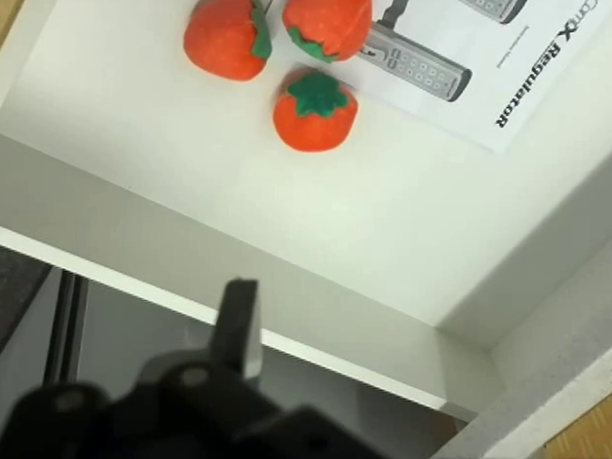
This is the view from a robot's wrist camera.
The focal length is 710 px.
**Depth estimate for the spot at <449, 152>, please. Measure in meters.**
About 0.534 meters.

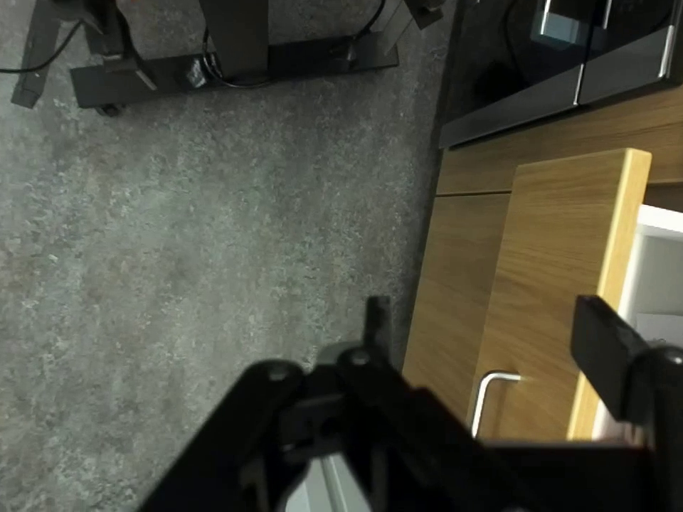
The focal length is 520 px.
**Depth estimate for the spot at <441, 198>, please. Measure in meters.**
About 0.982 meters.

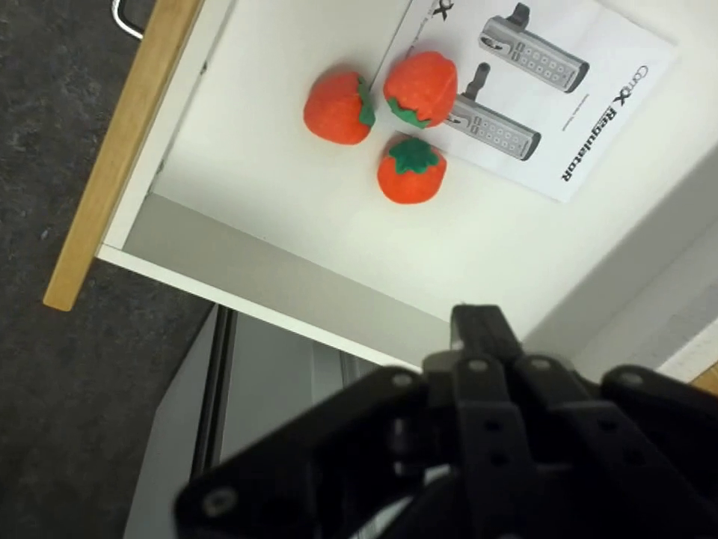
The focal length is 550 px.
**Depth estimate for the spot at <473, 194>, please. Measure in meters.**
About 0.488 meters.

